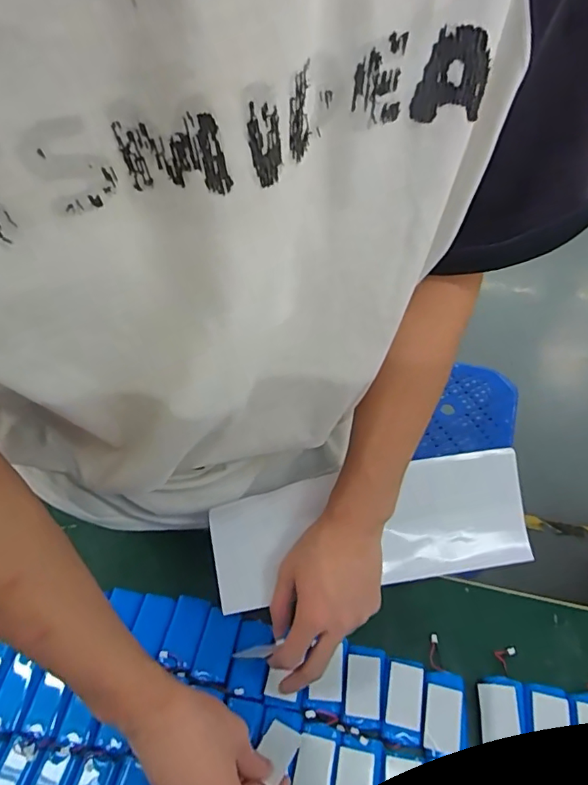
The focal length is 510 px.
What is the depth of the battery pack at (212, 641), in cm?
51.2
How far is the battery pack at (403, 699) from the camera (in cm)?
46.6
